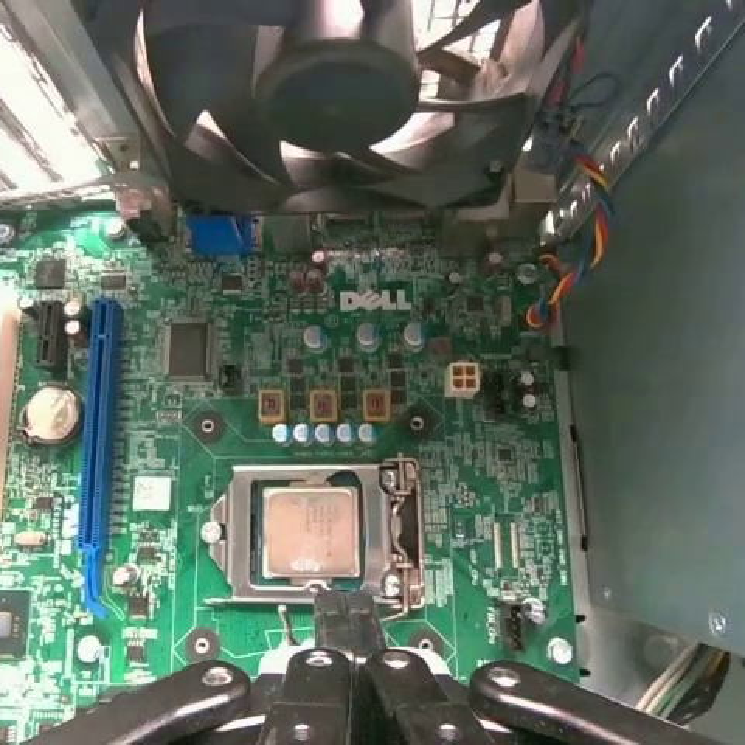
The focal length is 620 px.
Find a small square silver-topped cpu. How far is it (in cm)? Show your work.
Location: (308, 520)
Edge pixels: (263, 532), (359, 532)
Size in pixels = 359 - 263 = 96 px
True size ~ 3.1 cm
Depth = focal length * true size / size in pixels = 620 * 3.1 / 96 = 20.0 cm
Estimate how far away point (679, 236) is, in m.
0.145
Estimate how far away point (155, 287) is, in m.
0.224
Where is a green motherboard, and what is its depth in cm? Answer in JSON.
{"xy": [246, 345], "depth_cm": 21.7}
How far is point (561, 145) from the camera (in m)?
0.134
